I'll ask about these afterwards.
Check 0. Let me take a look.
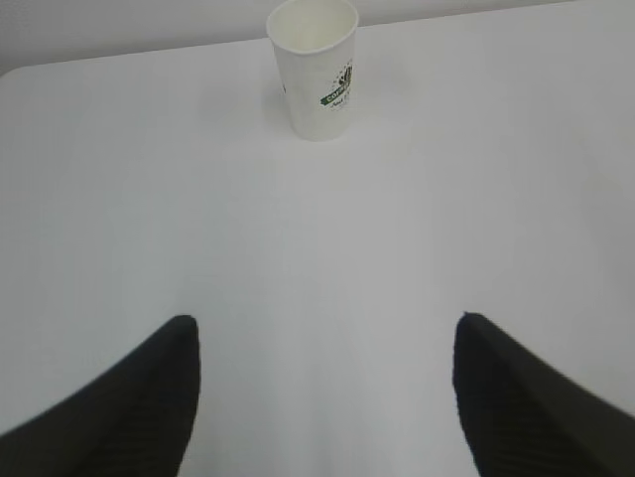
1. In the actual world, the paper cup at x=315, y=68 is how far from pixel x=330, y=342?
Approx. 229 mm.
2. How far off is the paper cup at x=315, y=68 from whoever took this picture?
Approx. 420 mm.
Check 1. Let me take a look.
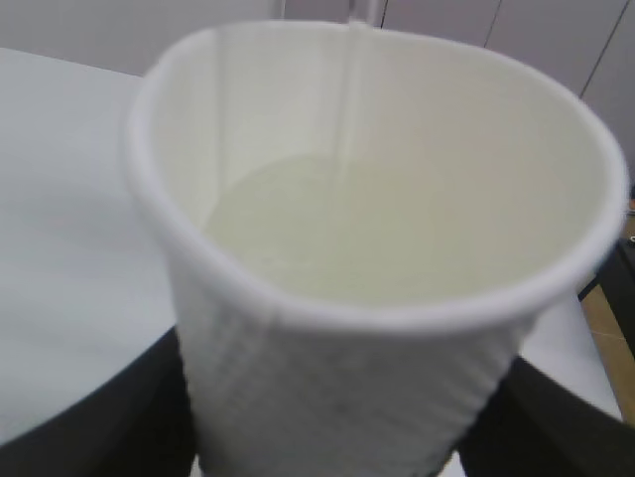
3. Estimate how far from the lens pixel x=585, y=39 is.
Approx. 1341 mm.
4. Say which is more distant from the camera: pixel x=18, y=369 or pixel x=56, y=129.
Pixel x=56, y=129.
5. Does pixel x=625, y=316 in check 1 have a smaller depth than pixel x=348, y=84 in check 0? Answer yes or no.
Yes.
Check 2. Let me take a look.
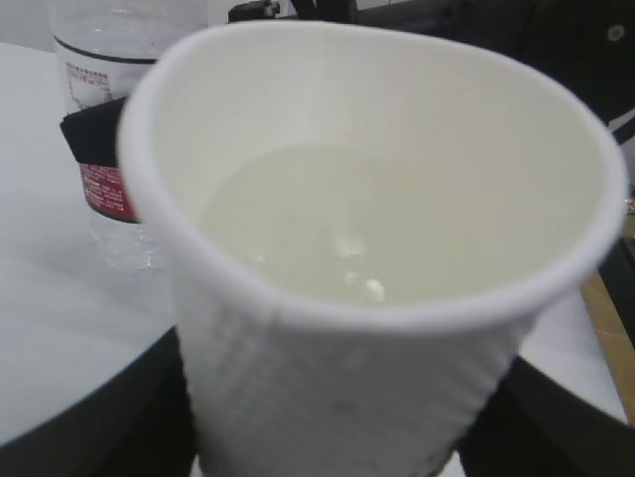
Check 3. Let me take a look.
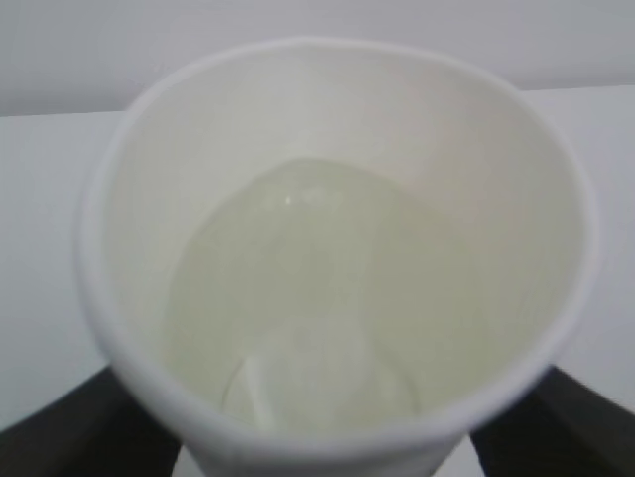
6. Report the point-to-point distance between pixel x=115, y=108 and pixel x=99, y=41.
Approx. 45 mm.
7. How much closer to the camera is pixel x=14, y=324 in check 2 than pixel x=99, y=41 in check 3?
52 mm.
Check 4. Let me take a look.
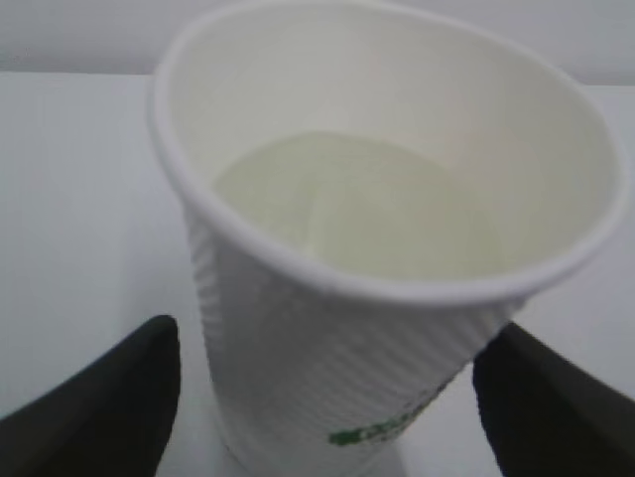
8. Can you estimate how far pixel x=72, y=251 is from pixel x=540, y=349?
Approx. 162 mm.
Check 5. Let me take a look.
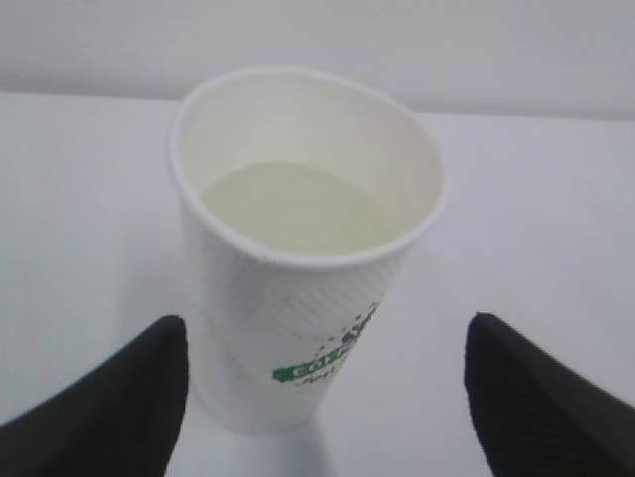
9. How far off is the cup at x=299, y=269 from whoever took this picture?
Approx. 103 mm.
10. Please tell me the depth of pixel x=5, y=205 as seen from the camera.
Approx. 240 mm.
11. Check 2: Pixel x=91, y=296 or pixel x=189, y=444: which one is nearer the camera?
Pixel x=189, y=444.
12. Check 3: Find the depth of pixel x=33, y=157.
Approx. 249 mm.
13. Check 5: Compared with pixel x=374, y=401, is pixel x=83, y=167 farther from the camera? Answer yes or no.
Yes.
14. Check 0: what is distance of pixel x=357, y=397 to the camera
Approx. 340 mm.
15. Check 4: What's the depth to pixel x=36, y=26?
Approx. 291 mm.
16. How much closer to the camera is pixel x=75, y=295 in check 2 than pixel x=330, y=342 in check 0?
108 mm.
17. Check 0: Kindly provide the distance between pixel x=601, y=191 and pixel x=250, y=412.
Approx. 350 mm.
